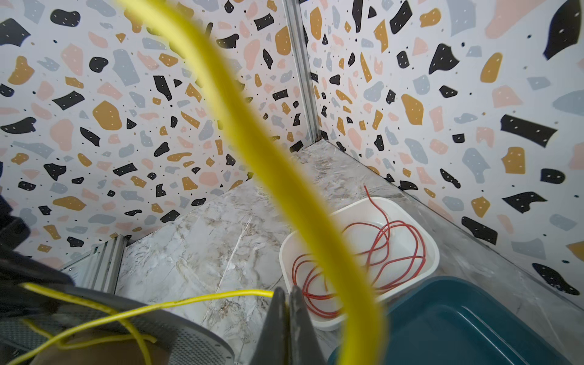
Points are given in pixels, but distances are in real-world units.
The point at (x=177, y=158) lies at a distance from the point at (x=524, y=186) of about 75.5 centimetres.
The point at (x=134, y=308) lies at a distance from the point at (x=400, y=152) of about 50.7 centimetres.
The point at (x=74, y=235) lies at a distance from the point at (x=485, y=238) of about 101.1 centimetres.
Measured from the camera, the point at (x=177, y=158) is 62.6 centimetres away.
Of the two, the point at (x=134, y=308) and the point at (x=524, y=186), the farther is the point at (x=524, y=186).
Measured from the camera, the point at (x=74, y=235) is 59.8 centimetres away.
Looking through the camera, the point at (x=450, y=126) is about 34.7 centimetres away.
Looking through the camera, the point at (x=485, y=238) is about 37.7 centimetres away.
